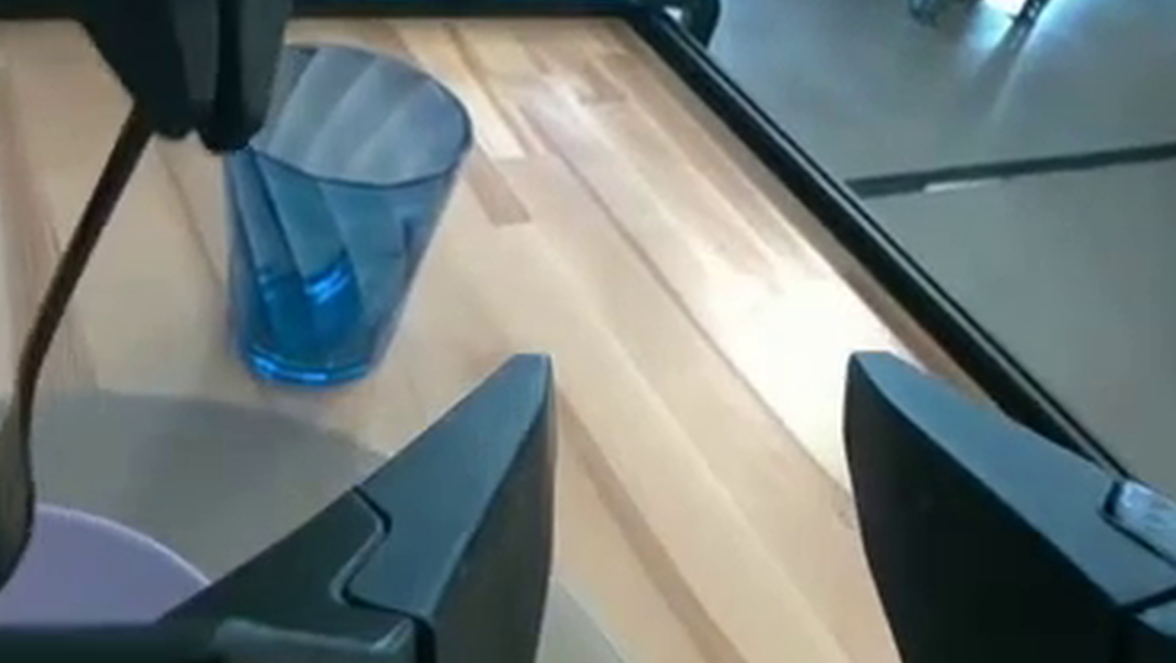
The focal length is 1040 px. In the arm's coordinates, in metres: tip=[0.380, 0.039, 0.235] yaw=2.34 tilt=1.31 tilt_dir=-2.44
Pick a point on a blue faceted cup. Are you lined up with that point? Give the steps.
Blue faceted cup: at (339, 256)
Spot straight below the gripper: below the picture
Gap right in the picture: about -0.073 m
Gap up in the picture: about 0.214 m
Picture right, in the arm's axes = (cos(yaw), sin(yaw)) = (cos(2.34), sin(2.34)) = (-0.696, 0.718)
Picture up, in the arm's axes = (-sin(yaw), cos(yaw)) = (-0.718, -0.696)
Move = gap right * picture right + gap up * picture up = -0.073 * (-0.696, 0.718) + 0.214 * (-0.718, -0.696) = (-0.103, -0.201) m
Target = tip + move = (0.380, 0.039) + (-0.103, -0.201) = (0.277, -0.162) m
Distance to move = sqrt((-0.103)^2 + (-0.201)^2) = 0.226 m
Lined up (within 0.02 m)? 0.226 >= 0.02, so no
